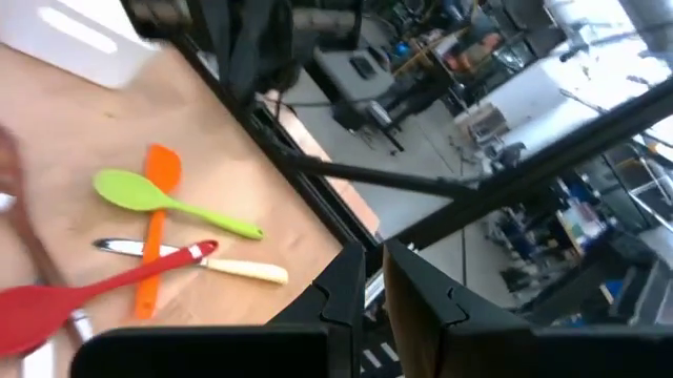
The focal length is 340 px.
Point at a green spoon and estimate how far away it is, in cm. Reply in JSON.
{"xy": [124, 188], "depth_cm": 33.1}
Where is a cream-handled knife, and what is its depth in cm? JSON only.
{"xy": [267, 272], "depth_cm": 41.4}
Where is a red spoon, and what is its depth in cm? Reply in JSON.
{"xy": [36, 306], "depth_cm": 23.0}
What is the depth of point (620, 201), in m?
4.139
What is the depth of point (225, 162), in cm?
48.1
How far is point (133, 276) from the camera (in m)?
0.289
